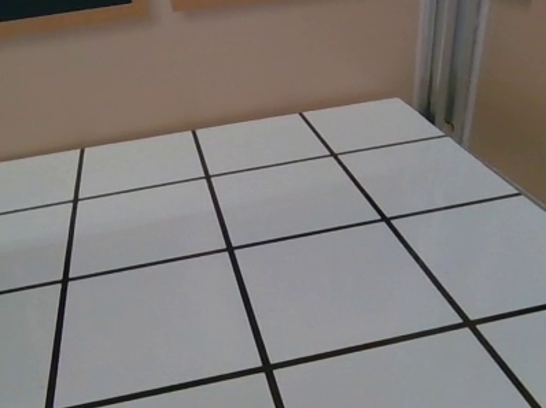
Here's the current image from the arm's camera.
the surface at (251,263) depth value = 316 millimeters
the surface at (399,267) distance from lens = 304 millimeters
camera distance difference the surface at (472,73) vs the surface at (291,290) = 209 millimeters
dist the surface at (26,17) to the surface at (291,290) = 314 millimeters
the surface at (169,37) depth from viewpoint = 464 millimeters
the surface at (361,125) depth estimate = 479 millimeters
